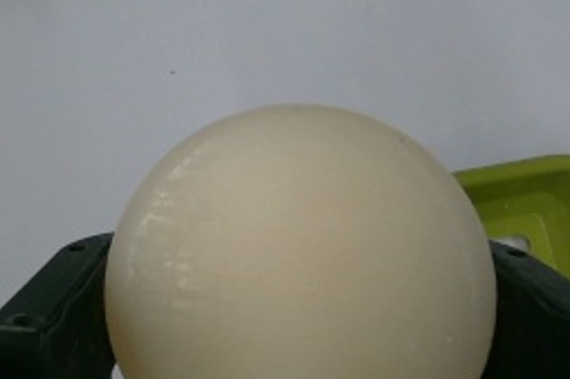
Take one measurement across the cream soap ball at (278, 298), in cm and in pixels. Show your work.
Physical size ≈ 6.3 cm
Edges: (106, 298), (494, 298)
Apparent size = 494 − 106 = 388 px
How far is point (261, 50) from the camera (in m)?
0.232
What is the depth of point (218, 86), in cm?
22.9
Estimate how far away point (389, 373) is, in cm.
7.2
